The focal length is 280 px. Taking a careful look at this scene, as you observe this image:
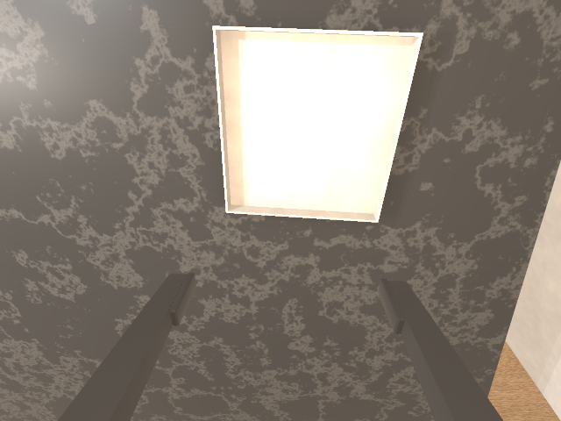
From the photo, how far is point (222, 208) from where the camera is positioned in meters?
0.393

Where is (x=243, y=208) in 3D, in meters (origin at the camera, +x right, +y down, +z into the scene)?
(-0.050, -0.003, 0.378)

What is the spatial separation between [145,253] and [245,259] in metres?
0.157

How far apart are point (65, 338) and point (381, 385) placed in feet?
2.103

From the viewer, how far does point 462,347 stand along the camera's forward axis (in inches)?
19.66

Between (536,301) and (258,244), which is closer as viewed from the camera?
(258,244)

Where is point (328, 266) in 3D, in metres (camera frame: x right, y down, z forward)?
(0.072, 0.084, 0.430)

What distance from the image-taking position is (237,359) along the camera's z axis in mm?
562

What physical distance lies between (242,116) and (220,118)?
0.090ft

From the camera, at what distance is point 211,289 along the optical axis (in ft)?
1.549

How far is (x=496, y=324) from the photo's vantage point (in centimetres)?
46.6

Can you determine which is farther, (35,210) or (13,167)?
(35,210)

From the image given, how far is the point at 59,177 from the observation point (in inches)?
15.23

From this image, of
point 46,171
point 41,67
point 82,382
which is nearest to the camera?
point 41,67

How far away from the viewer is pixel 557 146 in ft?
1.055

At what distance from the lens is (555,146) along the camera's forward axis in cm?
32.2

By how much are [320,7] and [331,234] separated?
10.43 inches
